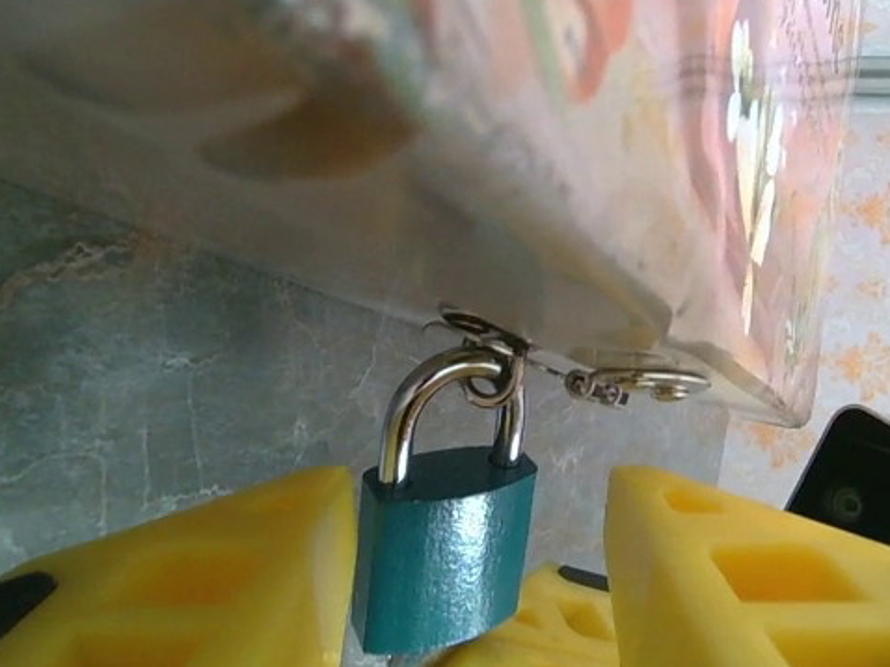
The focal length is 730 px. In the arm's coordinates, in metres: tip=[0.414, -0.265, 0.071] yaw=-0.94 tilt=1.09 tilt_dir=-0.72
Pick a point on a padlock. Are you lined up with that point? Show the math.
Padlock: at (444, 541)
Going straight down, the gripper lands at: (446, 489)
Error right in the image ≈ -0.003 m
Error up in the image ≈ -0.007 m
Image right, in the arm's axes = (cos(yaw), sin(yaw)) = (cos(-0.94), sin(-0.94)) = (0.590, -0.808)
Image up, in the arm's axes = (-sin(yaw), cos(yaw)) = (0.808, 0.590)
Move = error right × image right + error up × image up = -0.003 × (0.590, -0.808) + (-0.007) × (0.808, 0.590) = (-0.007, -0.002) m
Target = tip + move = (0.414, -0.265) + (-0.007, -0.002) = (0.407, -0.267) m
Distance to move = √((-0.007)² + (-0.002)²) = 0.007 m
Lined up (within 0.02 m)? 0.007 < 0.02, so yes
